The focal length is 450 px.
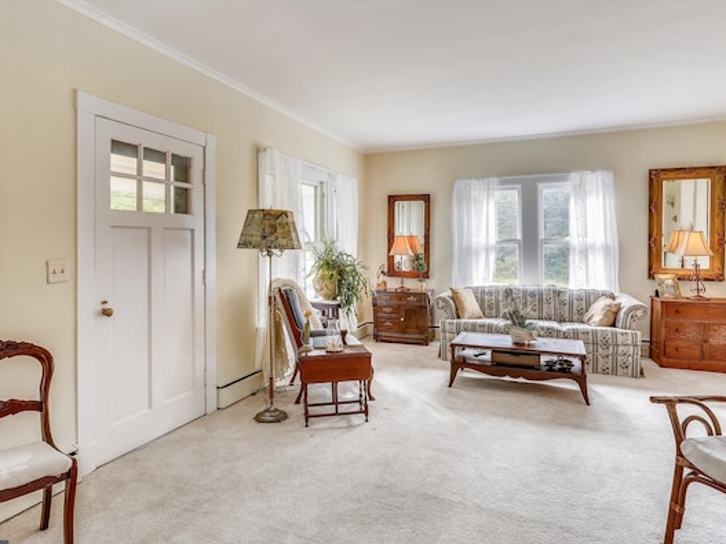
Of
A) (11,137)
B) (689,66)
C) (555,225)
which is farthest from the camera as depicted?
(555,225)

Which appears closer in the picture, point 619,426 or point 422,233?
point 619,426

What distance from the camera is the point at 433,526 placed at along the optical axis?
207 cm

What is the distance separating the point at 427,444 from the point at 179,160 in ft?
8.68

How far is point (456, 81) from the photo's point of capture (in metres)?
3.87

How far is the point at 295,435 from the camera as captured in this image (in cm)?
309

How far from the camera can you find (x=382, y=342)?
242 inches

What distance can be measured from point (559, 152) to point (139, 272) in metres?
5.04

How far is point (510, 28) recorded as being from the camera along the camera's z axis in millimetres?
2903

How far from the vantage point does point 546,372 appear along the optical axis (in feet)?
12.6

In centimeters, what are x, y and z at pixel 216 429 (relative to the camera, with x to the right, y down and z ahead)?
(-105, 113, 320)

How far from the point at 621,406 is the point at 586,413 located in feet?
1.27

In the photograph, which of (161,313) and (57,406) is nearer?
(57,406)

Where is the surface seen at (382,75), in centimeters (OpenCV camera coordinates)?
(15, -160, 368)

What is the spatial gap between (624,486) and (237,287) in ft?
9.96

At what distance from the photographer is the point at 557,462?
271 cm

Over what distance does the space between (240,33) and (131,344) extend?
7.06 ft

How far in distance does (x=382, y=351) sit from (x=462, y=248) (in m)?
1.78

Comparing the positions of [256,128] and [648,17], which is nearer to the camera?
[648,17]

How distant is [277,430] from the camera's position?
10.5ft

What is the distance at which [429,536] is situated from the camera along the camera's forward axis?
200cm

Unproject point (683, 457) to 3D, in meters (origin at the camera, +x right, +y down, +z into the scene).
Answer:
(1.34, 0.78, 1.89)

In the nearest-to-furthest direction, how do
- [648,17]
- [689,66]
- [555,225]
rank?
[648,17] → [689,66] → [555,225]
